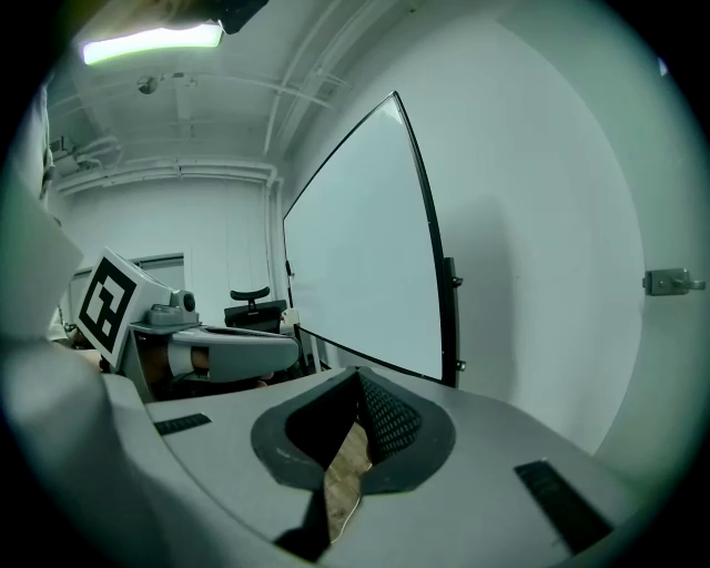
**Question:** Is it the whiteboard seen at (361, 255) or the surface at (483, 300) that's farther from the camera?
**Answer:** the surface at (483, 300)

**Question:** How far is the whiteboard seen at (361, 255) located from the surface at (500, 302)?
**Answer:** 654 millimeters

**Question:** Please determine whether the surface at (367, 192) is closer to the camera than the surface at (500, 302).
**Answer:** yes

